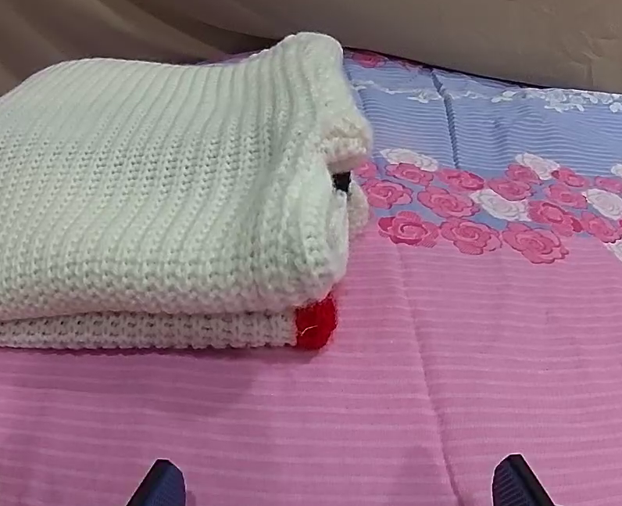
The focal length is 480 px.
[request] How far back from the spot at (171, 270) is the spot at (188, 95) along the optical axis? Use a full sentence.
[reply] The depth offset of the spot at (188, 95) relative to the spot at (171, 270) is 2.9 inches.
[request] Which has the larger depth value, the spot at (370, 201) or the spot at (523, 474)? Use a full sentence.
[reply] Ranking the spot at (370, 201) and the spot at (523, 474) by depth, the farther comes out as the spot at (370, 201).
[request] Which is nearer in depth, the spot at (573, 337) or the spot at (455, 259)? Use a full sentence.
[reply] For the spot at (573, 337) versus the spot at (455, 259), closer to the camera is the spot at (573, 337).
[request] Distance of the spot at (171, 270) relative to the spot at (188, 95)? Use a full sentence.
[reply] Taking depth into account, the spot at (188, 95) and the spot at (171, 270) are 4.4 inches apart.
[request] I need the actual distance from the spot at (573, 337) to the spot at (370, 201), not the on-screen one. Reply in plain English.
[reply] Straight-line distance, the spot at (573, 337) to the spot at (370, 201): 5.2 inches.
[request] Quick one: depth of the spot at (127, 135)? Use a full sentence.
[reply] The estimated depth of the spot at (127, 135) from the camera is 7.6 inches.
